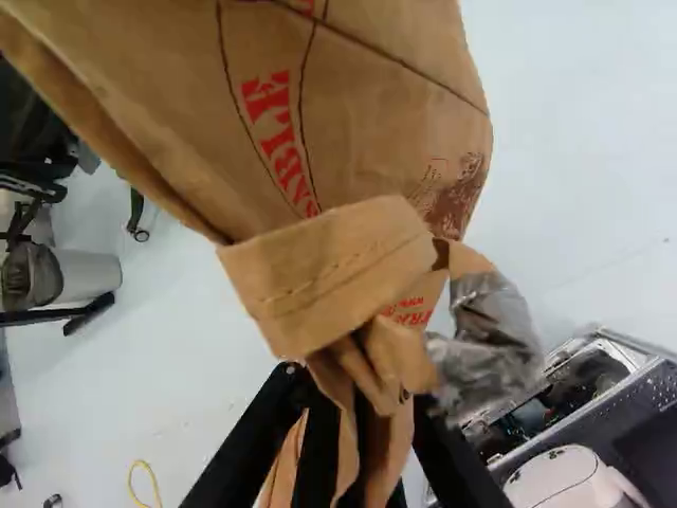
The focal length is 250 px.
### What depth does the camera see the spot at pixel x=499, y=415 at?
About 65.3 centimeters

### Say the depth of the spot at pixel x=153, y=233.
About 135.2 centimeters

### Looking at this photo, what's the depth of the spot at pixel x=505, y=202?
About 75.3 centimeters

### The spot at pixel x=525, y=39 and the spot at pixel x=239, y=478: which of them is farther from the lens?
The spot at pixel x=525, y=39

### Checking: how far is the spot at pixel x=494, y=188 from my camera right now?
About 76.5 centimeters

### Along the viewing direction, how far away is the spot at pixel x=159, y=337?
About 131.5 centimeters

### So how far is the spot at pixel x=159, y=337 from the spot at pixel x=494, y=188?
About 164.7 centimeters

